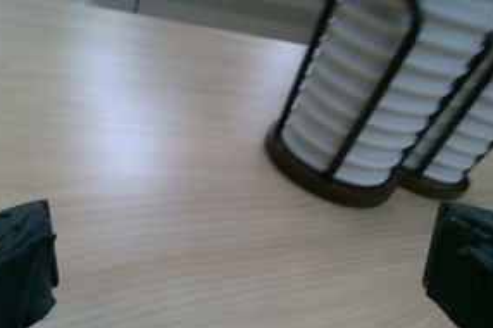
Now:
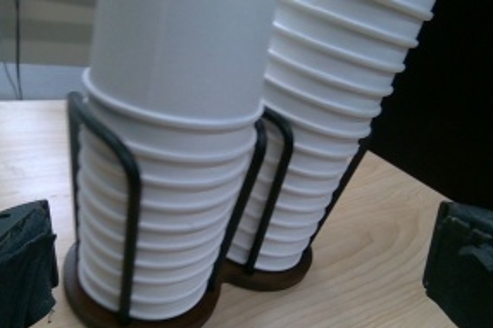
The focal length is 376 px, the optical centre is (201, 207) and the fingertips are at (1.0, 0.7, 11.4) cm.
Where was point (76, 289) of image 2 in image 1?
[283, 151]
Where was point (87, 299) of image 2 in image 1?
[294, 159]
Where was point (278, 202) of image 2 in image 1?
[472, 109]
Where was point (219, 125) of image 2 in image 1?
out of view
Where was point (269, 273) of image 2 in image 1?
[433, 182]
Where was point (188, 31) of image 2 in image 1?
out of view
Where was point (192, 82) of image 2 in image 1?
out of view
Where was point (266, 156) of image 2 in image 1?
[483, 61]
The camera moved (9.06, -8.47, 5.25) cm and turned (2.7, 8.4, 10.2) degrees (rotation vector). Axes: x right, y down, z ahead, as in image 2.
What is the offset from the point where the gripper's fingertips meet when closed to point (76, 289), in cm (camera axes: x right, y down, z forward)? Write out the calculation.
Match in image 1: (283, 151)
Lens distortion: small
Without the rotation = (283, 151) rotated by (-2.7, -8.4, -10.2) degrees = (217, 161)
Shift in x = 217 - 76 = 141 px
Pixels from centre = 217 - 201 = 16 px
Depth = (focal length * move right - pixels from centre * move ahead) / shift = (376 * 9.06 - 16 * 5.25) / 141 = (3406.56 - 84) / 141 = 3322.56 / 141 = 23.6 cm
Right of the camera = (x - centre x) * depth / focal length = (76 - 201) * 23.6 / 376 = -7.8 cm
Down from the camera = (y - centre y) * depth / focal length = (289 - 207) * 23.6 / 376 = 5.1 cm
Offset = (right, down, depth) - fingertips = (-7.8, 5.1, 23.6) - (1.0, 0.7, 11.4) = (-8.8, 4.4, 12.2) cm
Between the fingers? no
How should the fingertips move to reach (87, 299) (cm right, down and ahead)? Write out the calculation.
Match in image 1: (294, 159)
Lens distortion: small
Without the rotation = (294, 159) rotated by (-2.7, -8.4, -10.2) degrees = (229, 167)
Shift in x = 229 - 87 = 142 px
Pixels from centre = 229 - 201 = 28 px
Depth = (focal length * move right - pixels from centre * move ahead) / shift = (376 * 9.06 - 28 * 5.25) / 142 = (3406.56 - 147) / 142 = 3259.56 / 142 = 23.0 cm
Right of the camera = (x - centre x) * depth / focal length = (87 - 201) * 23.0 / 376 = -7.0 cm
Down from the camera = (y - centre y) * depth / focal length = (299 - 207) * 23.0 / 376 = 5.6 cm
Offset = (right, down, depth) - fingertips = (-7.0, 5.6, 23.0) - (1.0, 0.7, 11.4) = (-8.0, 4.9, 11.6) cm
Between the fingers? no
